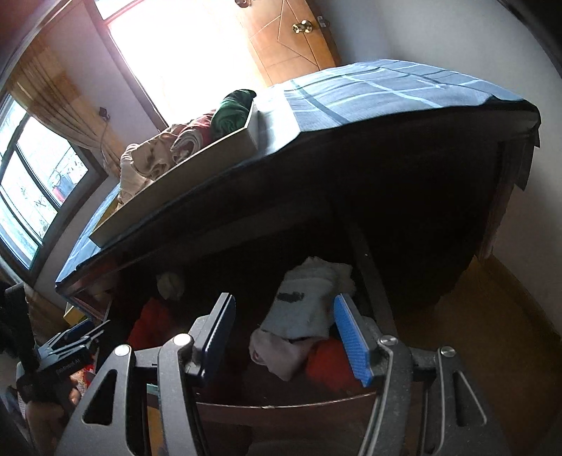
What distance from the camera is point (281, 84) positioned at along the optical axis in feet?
1.69

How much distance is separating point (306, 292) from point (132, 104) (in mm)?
1728

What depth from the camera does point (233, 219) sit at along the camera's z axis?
0.739 ft

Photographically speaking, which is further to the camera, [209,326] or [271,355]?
[271,355]

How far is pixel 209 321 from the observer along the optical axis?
0.289 ft

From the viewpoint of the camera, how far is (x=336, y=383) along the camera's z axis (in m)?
0.15

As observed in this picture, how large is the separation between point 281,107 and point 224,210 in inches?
7.85

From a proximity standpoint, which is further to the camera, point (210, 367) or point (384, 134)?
point (384, 134)

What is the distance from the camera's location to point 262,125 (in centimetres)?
25.0

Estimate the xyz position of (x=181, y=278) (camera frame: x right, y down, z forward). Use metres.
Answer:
(-0.174, 0.062, 0.338)

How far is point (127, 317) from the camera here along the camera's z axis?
31.8 cm

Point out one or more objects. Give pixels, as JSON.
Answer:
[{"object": "blue checked cloth", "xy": [386, 91]}]

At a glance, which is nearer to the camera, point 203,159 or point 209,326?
point 209,326

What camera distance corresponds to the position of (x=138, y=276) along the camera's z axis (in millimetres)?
358

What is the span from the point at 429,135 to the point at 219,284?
332mm

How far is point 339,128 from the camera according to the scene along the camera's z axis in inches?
6.27

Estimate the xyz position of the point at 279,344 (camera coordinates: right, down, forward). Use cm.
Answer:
(-0.4, 10.3, 20.1)

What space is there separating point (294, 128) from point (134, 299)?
1.359ft
